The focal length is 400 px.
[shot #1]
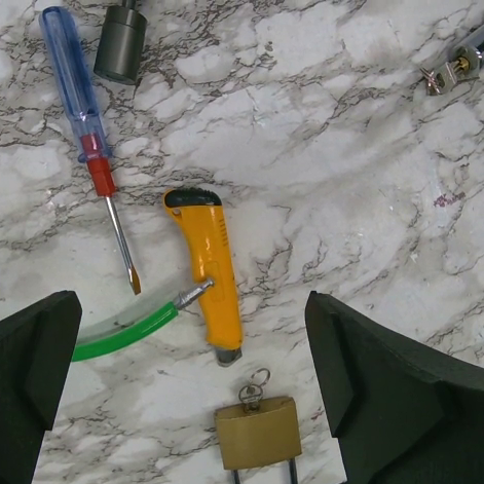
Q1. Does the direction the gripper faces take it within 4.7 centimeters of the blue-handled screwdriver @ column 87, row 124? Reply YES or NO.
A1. NO

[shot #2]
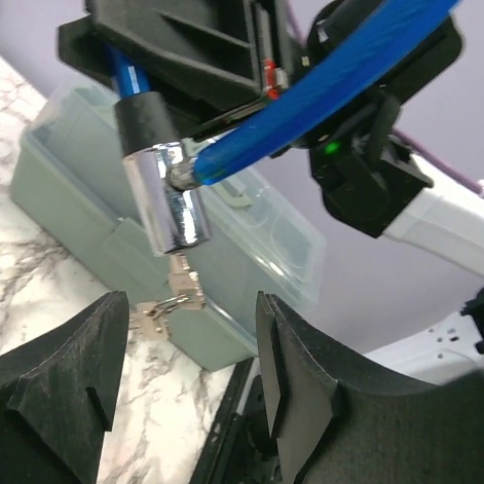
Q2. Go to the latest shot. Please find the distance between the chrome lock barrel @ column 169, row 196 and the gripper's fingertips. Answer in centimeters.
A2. 4.0 centimeters

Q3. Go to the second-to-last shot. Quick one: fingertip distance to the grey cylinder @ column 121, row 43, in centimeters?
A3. 18.3 centimeters

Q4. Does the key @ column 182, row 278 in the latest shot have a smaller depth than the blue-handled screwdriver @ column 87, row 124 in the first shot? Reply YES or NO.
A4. YES

